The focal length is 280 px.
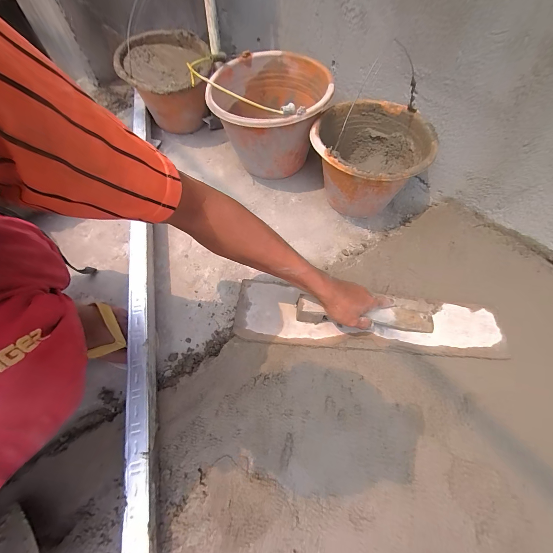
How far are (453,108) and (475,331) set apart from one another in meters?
0.44

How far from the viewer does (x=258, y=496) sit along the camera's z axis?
39.9cm

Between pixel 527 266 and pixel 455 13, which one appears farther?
pixel 527 266

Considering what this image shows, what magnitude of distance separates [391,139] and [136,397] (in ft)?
2.39

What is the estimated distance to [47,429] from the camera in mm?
198

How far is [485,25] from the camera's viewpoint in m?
0.46

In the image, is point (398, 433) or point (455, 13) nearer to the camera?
point (398, 433)

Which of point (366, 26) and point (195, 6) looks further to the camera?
point (195, 6)

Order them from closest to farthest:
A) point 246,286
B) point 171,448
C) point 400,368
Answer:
point 171,448 < point 400,368 < point 246,286

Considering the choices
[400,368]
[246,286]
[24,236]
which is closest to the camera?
[24,236]

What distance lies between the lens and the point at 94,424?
1.473ft

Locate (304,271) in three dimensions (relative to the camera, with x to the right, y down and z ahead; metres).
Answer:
(0.040, -0.007, 0.394)

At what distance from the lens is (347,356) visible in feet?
1.59

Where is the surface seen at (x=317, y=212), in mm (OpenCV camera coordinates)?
(104, -159, 691)

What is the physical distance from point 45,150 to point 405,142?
2.151 ft

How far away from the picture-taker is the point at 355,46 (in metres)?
0.65

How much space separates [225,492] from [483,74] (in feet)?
2.65

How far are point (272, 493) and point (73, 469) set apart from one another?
0.982ft

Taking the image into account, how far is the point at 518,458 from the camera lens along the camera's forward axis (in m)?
0.42

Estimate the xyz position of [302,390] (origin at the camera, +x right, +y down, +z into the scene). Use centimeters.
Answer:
(4.4, 19.0, 46.2)

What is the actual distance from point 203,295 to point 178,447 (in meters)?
0.27

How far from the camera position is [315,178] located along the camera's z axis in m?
0.75

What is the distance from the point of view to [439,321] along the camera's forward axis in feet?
1.67
